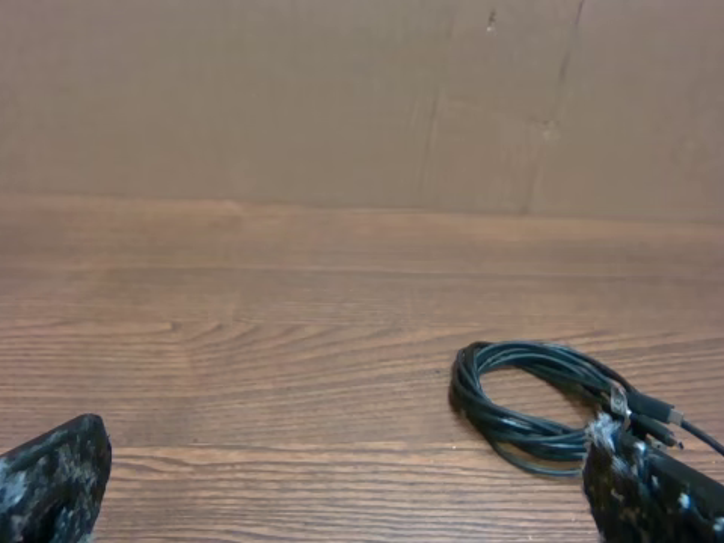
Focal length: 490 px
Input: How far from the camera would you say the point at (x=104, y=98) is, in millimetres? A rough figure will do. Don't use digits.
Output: five hundred twenty-eight millimetres
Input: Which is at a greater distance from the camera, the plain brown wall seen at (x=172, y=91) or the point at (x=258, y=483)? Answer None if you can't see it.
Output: the plain brown wall seen at (x=172, y=91)
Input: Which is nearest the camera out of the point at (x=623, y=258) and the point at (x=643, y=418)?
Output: the point at (x=643, y=418)
